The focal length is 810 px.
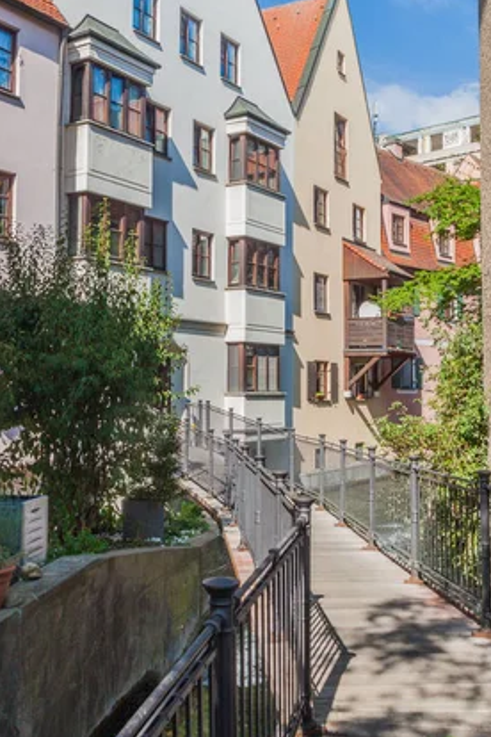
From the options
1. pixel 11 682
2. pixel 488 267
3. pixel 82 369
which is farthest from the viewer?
pixel 488 267

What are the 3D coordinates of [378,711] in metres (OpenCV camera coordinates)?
(0.85, 2.20, 5.32)

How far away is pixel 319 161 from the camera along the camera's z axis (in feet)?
98.6

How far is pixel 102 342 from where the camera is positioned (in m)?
8.71

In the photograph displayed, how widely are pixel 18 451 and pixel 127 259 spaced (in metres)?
6.43

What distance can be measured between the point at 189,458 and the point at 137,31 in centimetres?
1218

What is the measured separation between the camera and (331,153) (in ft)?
101

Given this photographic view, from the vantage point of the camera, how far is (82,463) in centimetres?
916

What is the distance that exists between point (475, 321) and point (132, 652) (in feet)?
42.4

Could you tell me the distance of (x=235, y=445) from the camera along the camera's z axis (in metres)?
12.8

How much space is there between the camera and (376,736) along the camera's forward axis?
16.1 ft

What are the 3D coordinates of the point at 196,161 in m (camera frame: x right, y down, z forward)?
(-1.48, -6.28, 24.17)

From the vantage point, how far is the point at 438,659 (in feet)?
20.9

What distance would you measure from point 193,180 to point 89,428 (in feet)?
53.4

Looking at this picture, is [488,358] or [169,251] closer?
[488,358]

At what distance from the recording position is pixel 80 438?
8.87 metres

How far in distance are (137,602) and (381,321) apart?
24.1 m

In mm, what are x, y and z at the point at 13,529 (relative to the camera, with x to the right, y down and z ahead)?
(-1725, 1192, 6054)

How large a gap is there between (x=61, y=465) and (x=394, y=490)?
481 cm

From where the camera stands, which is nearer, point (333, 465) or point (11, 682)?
point (11, 682)

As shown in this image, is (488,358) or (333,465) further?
(333,465)

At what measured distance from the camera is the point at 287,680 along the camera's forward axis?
4641mm

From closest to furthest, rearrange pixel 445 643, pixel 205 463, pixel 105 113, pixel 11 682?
pixel 11 682 < pixel 445 643 < pixel 205 463 < pixel 105 113
